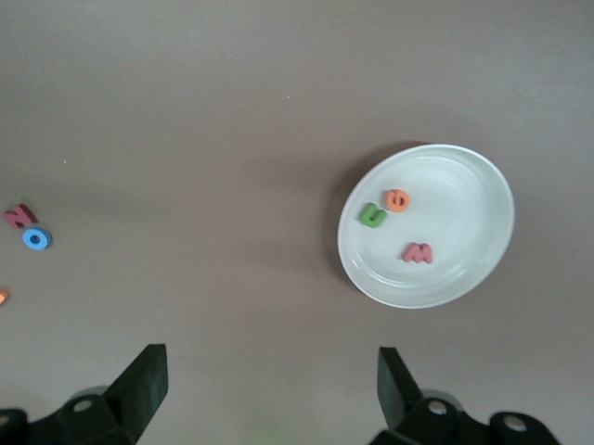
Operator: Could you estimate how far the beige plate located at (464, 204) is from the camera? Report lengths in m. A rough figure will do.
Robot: 0.41 metres
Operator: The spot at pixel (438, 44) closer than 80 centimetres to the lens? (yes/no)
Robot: Yes
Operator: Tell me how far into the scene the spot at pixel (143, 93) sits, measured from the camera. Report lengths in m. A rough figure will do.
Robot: 0.35 metres
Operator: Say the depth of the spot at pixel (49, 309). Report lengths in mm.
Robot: 436 millimetres
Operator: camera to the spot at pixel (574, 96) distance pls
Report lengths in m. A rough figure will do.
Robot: 0.38 metres
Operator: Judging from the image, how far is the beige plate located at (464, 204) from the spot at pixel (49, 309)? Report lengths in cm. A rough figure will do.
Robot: 51 centimetres
